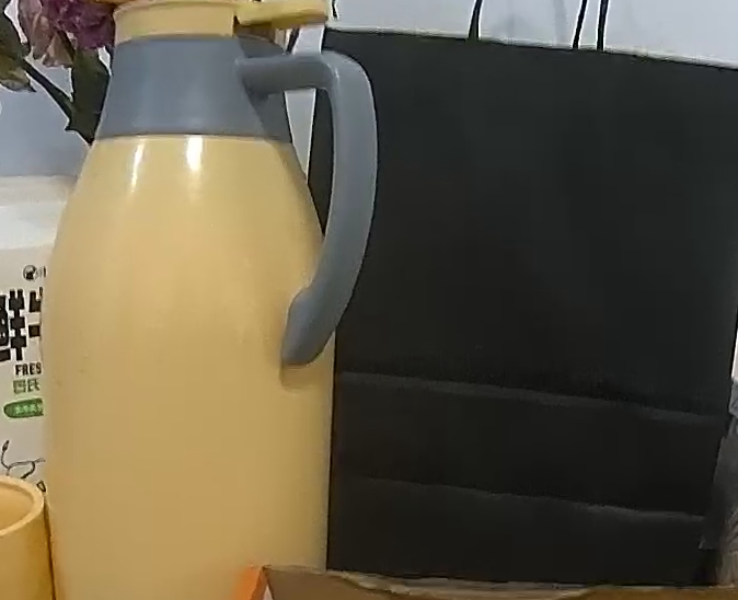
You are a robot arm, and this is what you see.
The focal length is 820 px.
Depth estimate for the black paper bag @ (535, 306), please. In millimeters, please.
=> 456 mm.
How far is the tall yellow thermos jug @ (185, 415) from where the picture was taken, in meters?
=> 0.33 m.
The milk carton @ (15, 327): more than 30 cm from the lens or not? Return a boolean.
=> True
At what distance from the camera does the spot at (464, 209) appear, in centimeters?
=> 46 cm.
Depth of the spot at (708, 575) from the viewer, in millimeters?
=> 462 mm.
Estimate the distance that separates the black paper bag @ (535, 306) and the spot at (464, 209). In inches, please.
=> 3 in.
